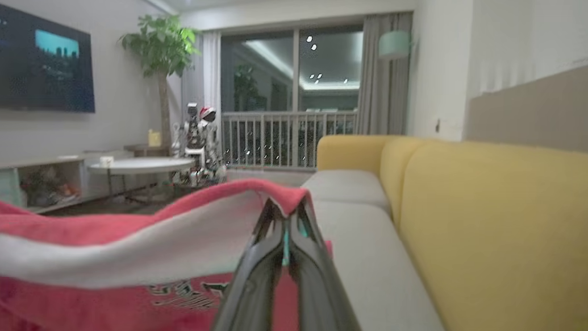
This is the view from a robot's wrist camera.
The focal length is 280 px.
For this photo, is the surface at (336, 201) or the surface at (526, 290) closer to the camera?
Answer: It looks like the surface at (526, 290) is nearer.
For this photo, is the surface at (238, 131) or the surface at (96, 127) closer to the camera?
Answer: It looks like the surface at (96, 127) is nearer.
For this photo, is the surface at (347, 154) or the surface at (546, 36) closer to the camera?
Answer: It looks like the surface at (546, 36) is nearer.
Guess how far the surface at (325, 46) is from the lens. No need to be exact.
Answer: Close to 12 feet.
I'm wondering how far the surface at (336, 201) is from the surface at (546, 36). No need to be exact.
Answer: Just about 4 feet.
